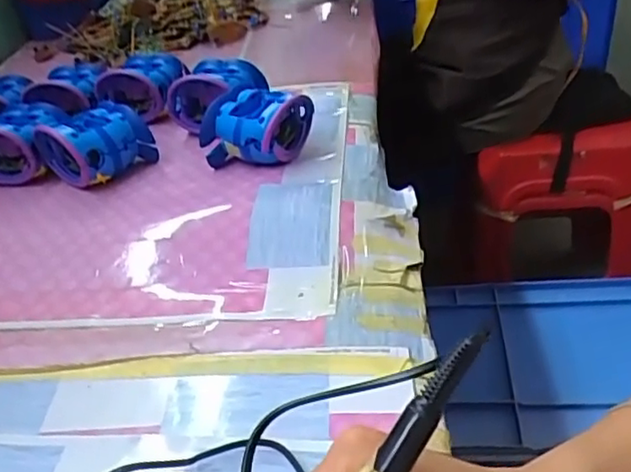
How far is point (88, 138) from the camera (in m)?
0.609
